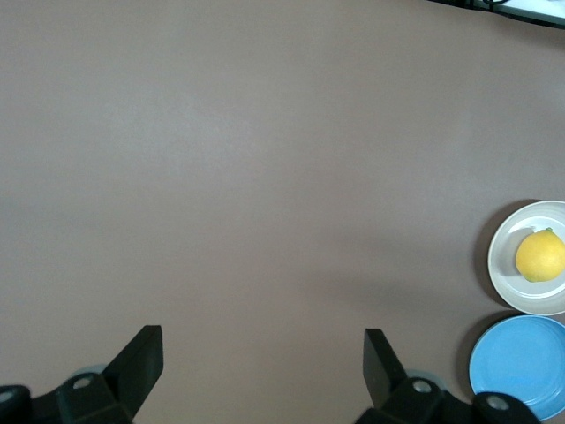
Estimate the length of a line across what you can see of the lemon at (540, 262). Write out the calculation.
Real size ~ 8.0 cm
Opposite edges: (540, 230), (540, 281)
Size in pixels = 281 - 230 = 51 px
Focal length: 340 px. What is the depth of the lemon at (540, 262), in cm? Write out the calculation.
Distance = focal length * real size / size in pixels = 340 * 8.0 / 51 = 53.3 cm
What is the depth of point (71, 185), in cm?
59.6
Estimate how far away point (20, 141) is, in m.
0.590
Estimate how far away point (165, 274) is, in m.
0.610
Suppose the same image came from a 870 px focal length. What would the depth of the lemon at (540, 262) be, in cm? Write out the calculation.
Distance = focal length * real size / size in pixels = 870 * 8.0 / 51 = 136.5 cm
